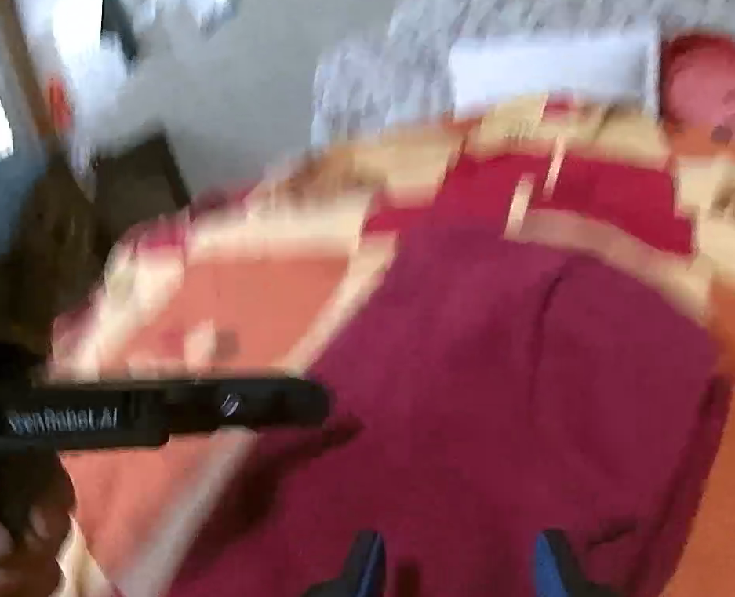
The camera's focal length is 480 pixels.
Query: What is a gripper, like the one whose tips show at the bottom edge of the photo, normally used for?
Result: Grasping and holding objects
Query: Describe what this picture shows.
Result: A blurry view of a maroon garment or cloth laid out on a colourful patterned cover, with a black device with white lettering reaching in from the left.
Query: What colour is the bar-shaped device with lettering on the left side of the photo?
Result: Black
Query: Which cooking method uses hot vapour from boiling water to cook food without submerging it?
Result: Steaming
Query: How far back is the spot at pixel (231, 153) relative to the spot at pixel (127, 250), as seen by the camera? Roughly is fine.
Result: Roughly 44 inches
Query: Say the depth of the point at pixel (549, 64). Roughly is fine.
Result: Roughly 32 inches
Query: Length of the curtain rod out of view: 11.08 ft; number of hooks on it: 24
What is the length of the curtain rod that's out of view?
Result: 11.08 ft
